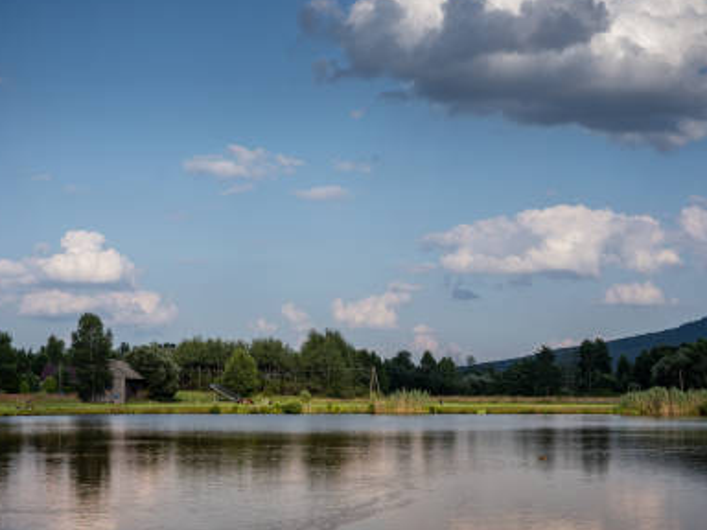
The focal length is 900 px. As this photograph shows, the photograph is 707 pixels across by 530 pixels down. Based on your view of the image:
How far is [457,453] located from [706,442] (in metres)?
15.5

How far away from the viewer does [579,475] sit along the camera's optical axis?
104 feet

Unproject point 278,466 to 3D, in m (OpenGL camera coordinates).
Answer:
(-2.82, -7.62, -33.76)

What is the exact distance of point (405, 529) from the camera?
20.2m

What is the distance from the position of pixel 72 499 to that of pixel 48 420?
51945mm

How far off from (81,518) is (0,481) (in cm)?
846

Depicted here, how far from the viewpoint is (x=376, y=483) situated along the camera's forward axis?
2895 cm

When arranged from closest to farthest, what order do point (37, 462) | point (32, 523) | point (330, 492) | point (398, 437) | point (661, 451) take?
1. point (32, 523)
2. point (330, 492)
3. point (37, 462)
4. point (661, 451)
5. point (398, 437)

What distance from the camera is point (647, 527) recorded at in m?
20.6

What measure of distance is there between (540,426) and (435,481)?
42.1 meters

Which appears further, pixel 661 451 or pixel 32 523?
pixel 661 451

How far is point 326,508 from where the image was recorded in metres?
23.0

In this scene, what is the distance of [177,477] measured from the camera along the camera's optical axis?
29708mm

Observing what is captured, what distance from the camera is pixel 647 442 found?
4837cm

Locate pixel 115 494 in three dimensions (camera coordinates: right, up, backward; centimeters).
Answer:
(-680, -654, -2538)

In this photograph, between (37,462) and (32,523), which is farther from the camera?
(37,462)

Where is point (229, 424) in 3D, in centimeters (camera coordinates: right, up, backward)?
(-950, -1219, -6838)

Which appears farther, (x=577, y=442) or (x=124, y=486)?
(x=577, y=442)

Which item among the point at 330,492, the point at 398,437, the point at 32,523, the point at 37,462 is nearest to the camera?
the point at 32,523

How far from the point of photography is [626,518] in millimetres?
21969

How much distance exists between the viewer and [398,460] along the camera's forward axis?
36.9 metres

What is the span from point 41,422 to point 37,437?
20.3 metres

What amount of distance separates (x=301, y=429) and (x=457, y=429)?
11.0m
